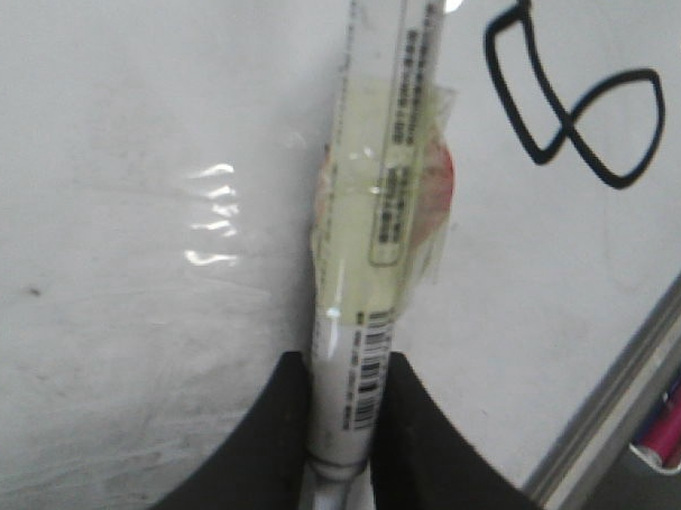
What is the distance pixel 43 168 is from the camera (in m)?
0.10

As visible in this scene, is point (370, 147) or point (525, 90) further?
point (525, 90)

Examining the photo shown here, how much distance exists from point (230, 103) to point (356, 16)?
0.04 m

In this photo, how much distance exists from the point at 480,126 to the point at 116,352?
0.330ft

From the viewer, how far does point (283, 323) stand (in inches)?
4.92

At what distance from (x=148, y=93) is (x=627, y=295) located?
0.14m

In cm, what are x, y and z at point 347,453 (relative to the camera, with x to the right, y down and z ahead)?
(0.1, 3.6, 10.3)

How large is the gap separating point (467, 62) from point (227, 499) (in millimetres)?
114

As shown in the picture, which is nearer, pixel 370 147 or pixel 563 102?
pixel 370 147

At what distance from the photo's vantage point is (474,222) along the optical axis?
5.63 inches

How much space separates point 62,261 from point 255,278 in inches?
1.47

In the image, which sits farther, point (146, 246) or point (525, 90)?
point (525, 90)

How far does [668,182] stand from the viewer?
0.17 metres

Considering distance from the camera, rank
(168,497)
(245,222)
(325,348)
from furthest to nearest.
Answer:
(245,222) > (325,348) > (168,497)

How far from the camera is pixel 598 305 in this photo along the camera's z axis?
16.3 cm

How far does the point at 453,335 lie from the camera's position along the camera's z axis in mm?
143

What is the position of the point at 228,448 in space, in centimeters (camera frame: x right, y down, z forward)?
(-1.6, 2.7, 7.8)

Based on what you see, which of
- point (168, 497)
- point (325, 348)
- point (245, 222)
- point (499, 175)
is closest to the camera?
point (168, 497)

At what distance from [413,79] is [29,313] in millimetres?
81

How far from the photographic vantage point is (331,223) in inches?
3.58

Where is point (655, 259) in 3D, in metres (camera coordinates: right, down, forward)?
(0.097, 0.001, 0.171)

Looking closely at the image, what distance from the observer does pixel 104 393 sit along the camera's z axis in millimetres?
111

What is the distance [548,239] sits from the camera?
153 millimetres
